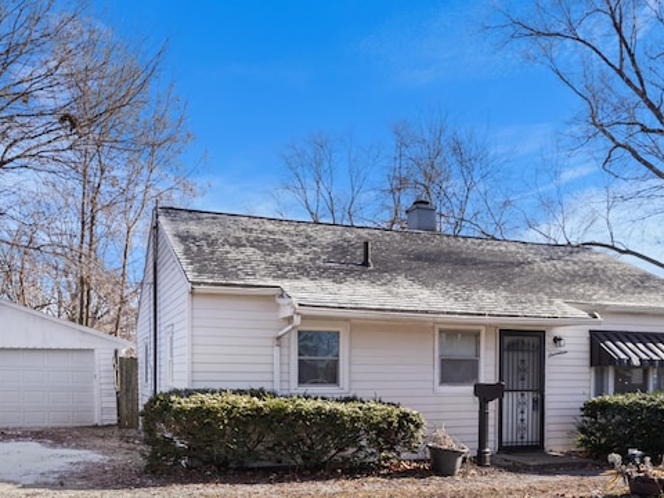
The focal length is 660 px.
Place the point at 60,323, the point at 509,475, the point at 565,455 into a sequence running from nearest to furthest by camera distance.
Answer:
1. the point at 509,475
2. the point at 565,455
3. the point at 60,323

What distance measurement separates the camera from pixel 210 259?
34.0ft

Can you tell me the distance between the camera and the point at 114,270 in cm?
2195

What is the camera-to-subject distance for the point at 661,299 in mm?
12947

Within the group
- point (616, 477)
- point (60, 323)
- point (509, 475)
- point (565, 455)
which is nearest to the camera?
point (616, 477)

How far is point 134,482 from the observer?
7954 mm

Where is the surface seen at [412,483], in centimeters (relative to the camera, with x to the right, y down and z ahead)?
(102, 295, 842)

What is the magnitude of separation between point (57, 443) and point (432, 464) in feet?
22.3

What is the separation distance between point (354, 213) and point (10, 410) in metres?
15.3

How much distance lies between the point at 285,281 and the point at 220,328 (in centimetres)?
125

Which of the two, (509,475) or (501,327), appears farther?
(501,327)

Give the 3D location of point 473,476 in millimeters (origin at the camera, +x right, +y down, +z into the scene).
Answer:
(1923, 3094, 9120)

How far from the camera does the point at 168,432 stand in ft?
27.4

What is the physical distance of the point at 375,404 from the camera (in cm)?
919

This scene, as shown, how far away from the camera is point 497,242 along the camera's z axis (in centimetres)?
1511

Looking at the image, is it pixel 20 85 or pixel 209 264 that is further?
pixel 20 85

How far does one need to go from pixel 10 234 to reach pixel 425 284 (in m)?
8.31

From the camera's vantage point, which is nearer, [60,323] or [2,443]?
[2,443]

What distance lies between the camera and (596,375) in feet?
39.8

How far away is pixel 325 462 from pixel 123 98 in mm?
8186

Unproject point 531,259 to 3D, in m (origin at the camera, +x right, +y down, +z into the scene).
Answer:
(4.24, 0.22, 14.30)

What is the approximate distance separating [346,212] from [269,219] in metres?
13.7

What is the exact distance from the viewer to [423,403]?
10688mm
